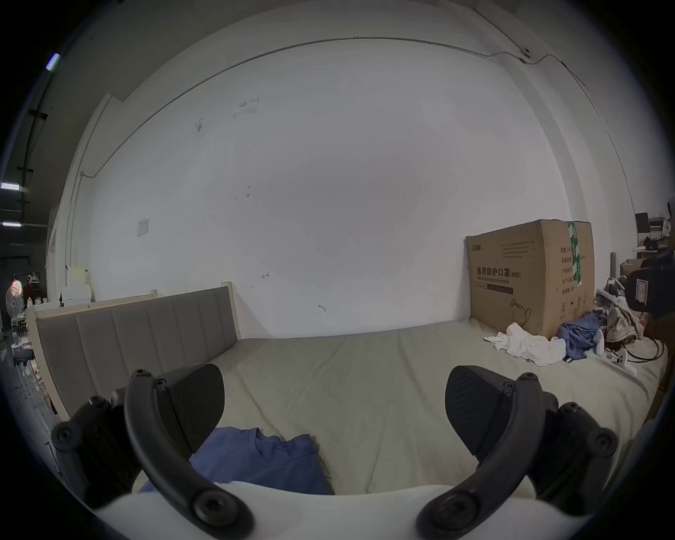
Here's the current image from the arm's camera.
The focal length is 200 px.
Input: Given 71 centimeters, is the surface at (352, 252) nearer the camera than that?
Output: No.
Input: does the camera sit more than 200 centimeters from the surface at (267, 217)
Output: No.
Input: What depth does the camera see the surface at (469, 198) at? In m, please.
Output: 1.061
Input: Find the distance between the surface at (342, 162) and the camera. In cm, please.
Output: 112.9
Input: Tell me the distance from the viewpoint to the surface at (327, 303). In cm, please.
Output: 116.1
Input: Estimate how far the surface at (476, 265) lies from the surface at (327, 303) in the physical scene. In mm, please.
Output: 910
